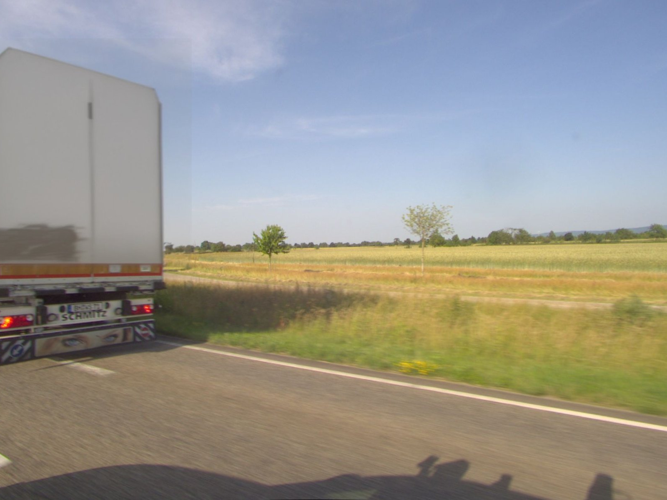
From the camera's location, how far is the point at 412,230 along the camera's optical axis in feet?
81.0

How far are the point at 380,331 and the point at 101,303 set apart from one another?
5.20 m

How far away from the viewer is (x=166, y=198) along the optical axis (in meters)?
7.10

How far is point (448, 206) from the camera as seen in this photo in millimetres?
24261

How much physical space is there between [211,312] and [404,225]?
1580 centimetres

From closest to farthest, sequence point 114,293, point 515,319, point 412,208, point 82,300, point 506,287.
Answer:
1. point 114,293
2. point 82,300
3. point 515,319
4. point 506,287
5. point 412,208

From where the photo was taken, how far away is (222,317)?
420 inches

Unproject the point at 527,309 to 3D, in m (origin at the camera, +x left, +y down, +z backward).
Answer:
(-4.73, 1.40, -10.19)

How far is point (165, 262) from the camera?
7073 millimetres

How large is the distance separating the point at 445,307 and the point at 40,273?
9.05 metres

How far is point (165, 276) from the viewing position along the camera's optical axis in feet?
23.3

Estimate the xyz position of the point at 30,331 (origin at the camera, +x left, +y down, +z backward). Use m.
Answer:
(4.29, 1.10, -5.58)

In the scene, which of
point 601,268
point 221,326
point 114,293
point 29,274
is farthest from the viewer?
point 601,268

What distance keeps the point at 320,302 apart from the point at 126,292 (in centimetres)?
574

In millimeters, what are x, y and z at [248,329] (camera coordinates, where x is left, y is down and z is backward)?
(1923, 1712, -9082)

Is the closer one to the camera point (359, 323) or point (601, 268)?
point (359, 323)

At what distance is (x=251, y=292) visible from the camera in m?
13.9

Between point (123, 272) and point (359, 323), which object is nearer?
point (123, 272)

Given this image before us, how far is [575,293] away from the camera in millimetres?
19196

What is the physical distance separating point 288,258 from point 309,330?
2239 inches

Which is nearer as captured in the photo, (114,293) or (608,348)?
(114,293)

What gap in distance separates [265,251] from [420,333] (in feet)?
95.5

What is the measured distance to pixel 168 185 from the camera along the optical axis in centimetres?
723
